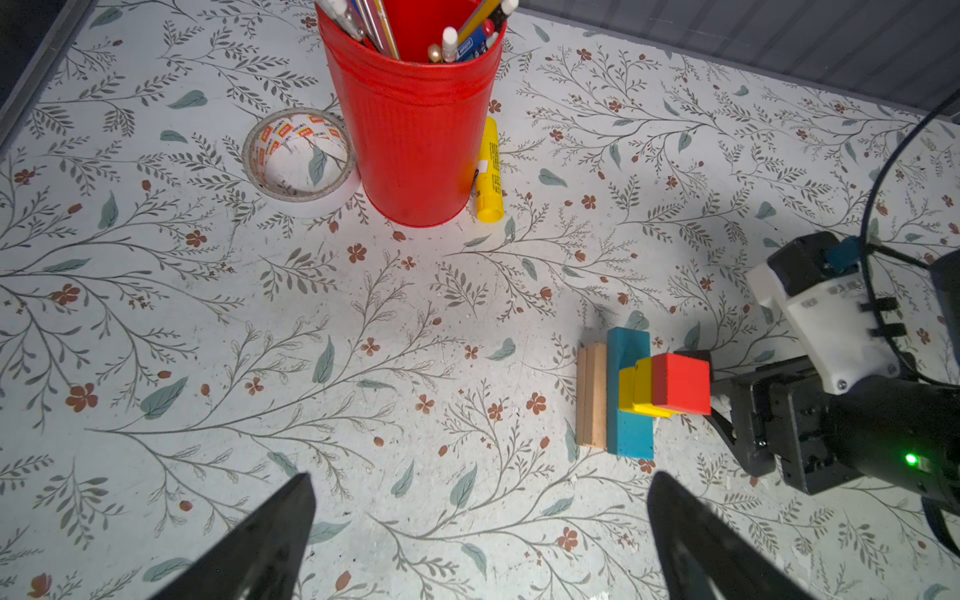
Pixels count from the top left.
Counting only the direction the gripper points, the red pencil cup near 415,107 is ahead of the jaw tips by 0.16 m.
Counting only the direction the gripper points, the red cube near 681,376 is ahead of the jaw tips by 0.10 m.
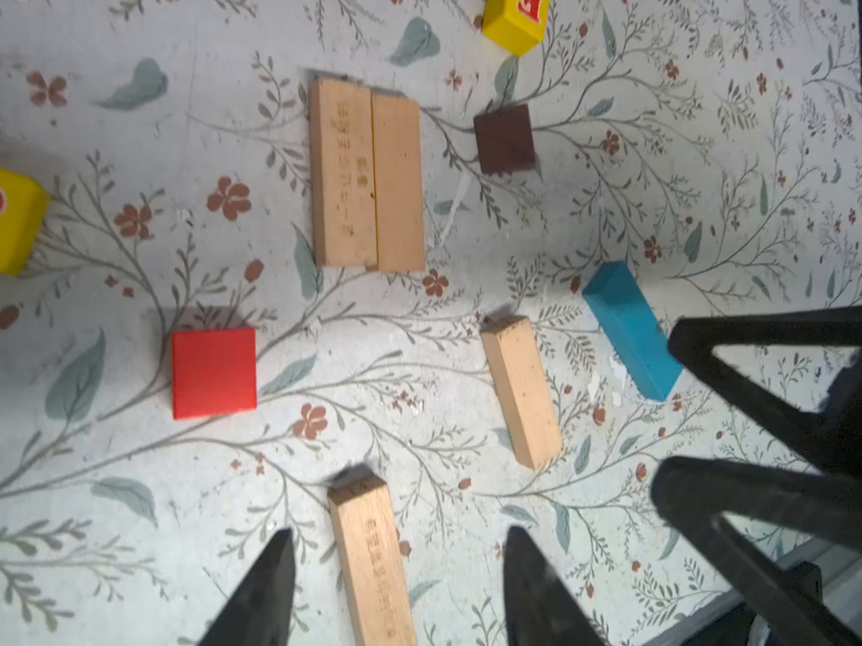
Counting only the direction the gripper points, the small red cube near 215,357 is ahead of the jaw tips by 0.08 m.
Counting only the direction the gripper points, the tan plank near 359,504 is ahead of the jaw tips by 0.08 m.
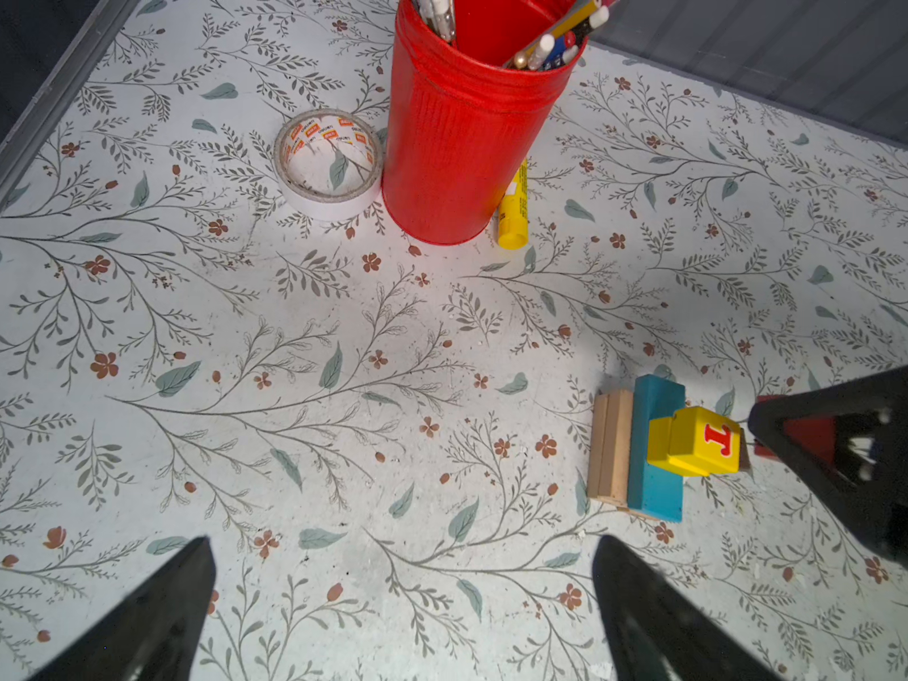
Counting only the direction the gripper points, the red pencil cup near 468,107 is ahead of the jaw tips by 0.19 m.
Counting only the direction the gripper points, the yellow cube near 706,436 is ahead of the jaw tips by 0.12 m.
